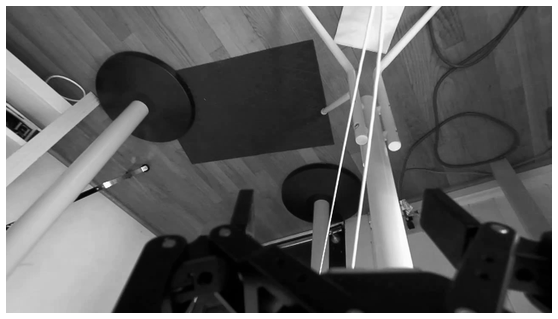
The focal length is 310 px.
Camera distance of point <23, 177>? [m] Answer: 1.3
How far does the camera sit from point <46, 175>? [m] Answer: 1.4
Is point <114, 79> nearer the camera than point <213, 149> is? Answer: Yes
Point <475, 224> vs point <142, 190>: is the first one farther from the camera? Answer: No
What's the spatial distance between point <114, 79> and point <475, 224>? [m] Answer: 1.2
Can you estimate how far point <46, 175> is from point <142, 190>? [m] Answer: 0.4
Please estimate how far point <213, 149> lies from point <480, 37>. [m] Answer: 1.0
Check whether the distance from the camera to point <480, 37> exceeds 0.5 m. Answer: Yes
